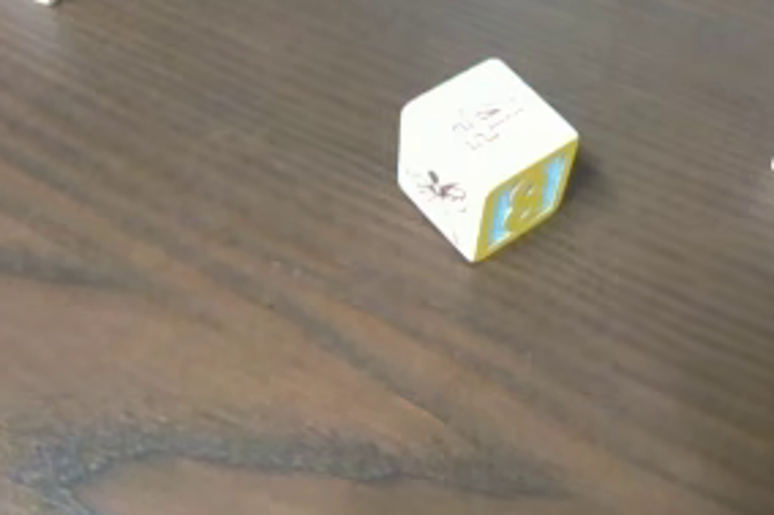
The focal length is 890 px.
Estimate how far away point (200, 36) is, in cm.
25.2
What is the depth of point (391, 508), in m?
0.191
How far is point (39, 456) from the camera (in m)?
0.191
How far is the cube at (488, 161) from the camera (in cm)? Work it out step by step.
True size: about 4.2 cm
Opposite edges: (426, 94), (543, 219)
Apparent size = sqrt((543 - 426)^2 + (219 - 94)^2) = 171 px
Depth = focal length * true size / apparent size = 890 * 4.2 / 171 = 21.9 cm
